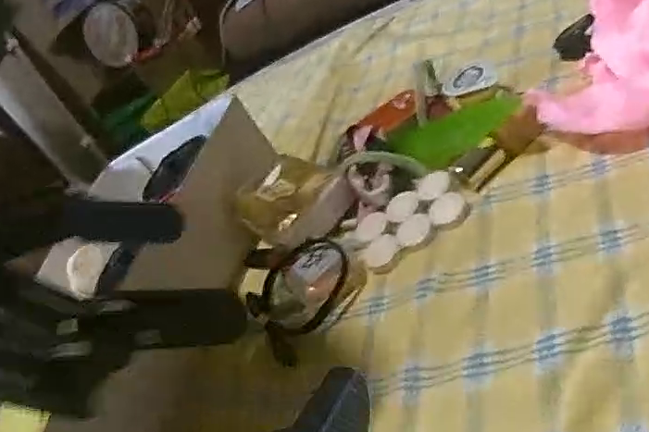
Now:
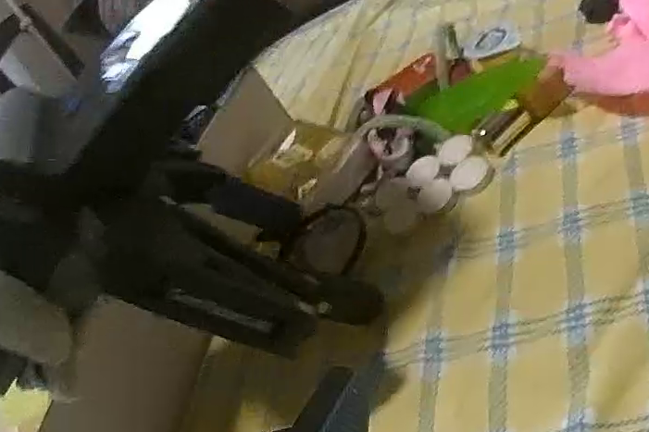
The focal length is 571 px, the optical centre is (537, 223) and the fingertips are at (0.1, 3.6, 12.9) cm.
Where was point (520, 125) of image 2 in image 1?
[496, 162]
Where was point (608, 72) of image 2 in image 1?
[580, 111]
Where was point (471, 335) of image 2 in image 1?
[449, 364]
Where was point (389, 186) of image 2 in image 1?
[369, 221]
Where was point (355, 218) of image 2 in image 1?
[337, 252]
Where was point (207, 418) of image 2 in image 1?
out of view
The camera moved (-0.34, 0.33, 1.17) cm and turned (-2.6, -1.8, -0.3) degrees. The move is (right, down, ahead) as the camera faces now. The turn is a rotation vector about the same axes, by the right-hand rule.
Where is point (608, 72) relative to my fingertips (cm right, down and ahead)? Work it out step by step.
Same point in image 1: (580, 111)
Lens distortion: too large to triangulate
Depth by eye ≈ 25.3 cm
Right of the camera ≈ 3.2 cm
Down from the camera ≈ -6.9 cm
From the fingertips = (right, down, depth) - fingertips = (3.2, -6.9, 25.3) - (0.1, 3.6, 12.9) = (3.1, -10.5, 12.4) cm
Would the fingertips close on that exact spot? no
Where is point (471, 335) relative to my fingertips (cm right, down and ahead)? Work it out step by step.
Same point in image 1: (449, 364)
Lens distortion: small
With the camera's turn undone = (449, 364) rotated by (2.6, 1.8, 0.3) degrees = (467, 336)
Shift in x = 467 - 471 = -4 px, too small to triangulate
Depth by eye ≈ 21.4 cm
Right of the camera = (x - centre x) · depth / focal length = (471 - 537) · 21.4 / 571 = -2.5 cm
Down from the camera = (y - centre y) · depth / focal length = (335 - 223) · 21.4 / 571 = 4.2 cm
From the fingertips = (right, down, depth) - fingertips = (-2.5, 4.2, 21.4) - (0.1, 3.6, 12.9) = (-2.6, 0.6, 8.5) cm
Would the fingertips close on that exact spot? no
